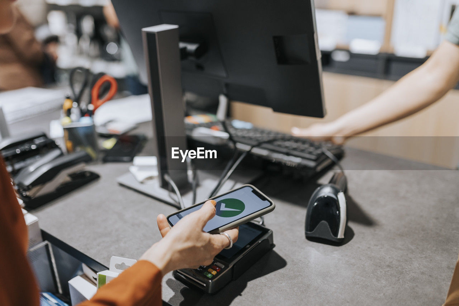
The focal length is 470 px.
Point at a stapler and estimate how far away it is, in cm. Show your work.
Position in the image: (52, 177)
Edge pixels: (17, 191), (91, 160)
Apparent size = √((91 - 17)² + (191 - 160)²) = 80 px
Actual size ≈ 14.8 cm
Depth = focal length × actual size / apparent size = 470 × 14.8 / 80 = 87.0 cm
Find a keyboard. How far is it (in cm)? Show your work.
Position in the image: (266, 143)
Edge pixels: (185, 125), (340, 157)
Apparent size = √((340 - 185)² + (157 - 125)²) = 158 px
Actual size ≈ 32.2 cm
Depth = focal length × actual size / apparent size = 470 × 32.2 / 158 = 95.8 cm
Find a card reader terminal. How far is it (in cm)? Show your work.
Position in the image: (230, 260)
Edge pixels: (188, 286), (272, 231)
Apparent size = √((272 - 188)² + (286 - 231)²) = 100 px
Actual size ≈ 14.2 cm
Depth = focal length × actual size / apparent size = 470 × 14.2 / 100 = 66.7 cm
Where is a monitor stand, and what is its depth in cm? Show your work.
Position in the image: (175, 125)
Edge pixels: (155, 26), (190, 205)
Apparent size = √((190 - 155)² + (205 - 26)²) = 182 px
Actual size ≈ 32.1 cm
Depth = focal length × actual size / apparent size = 470 × 32.1 / 182 = 82.9 cm
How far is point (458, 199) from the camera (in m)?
0.84
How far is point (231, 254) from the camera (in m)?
0.68
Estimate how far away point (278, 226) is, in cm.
78.5
